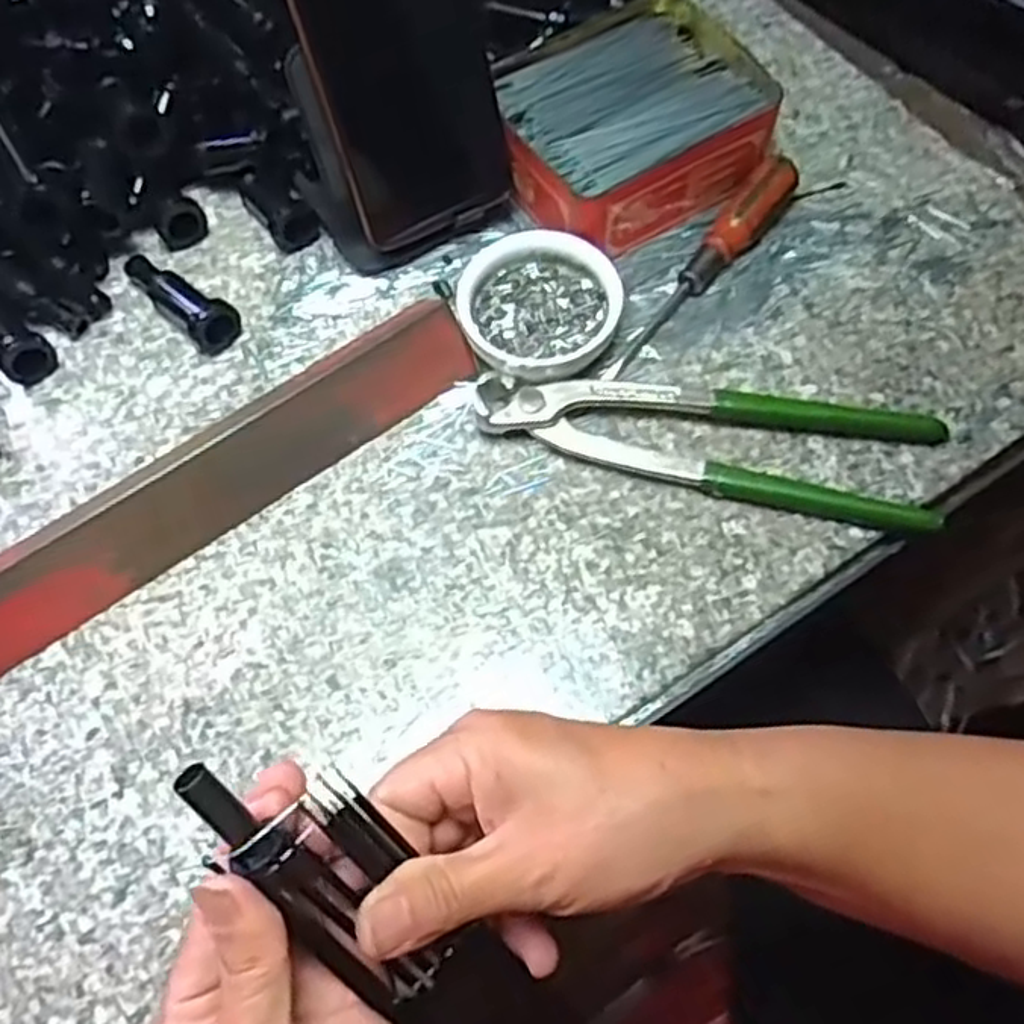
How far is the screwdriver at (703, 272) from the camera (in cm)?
43.8
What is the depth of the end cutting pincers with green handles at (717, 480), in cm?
40.5
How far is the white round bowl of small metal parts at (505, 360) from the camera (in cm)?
42.7
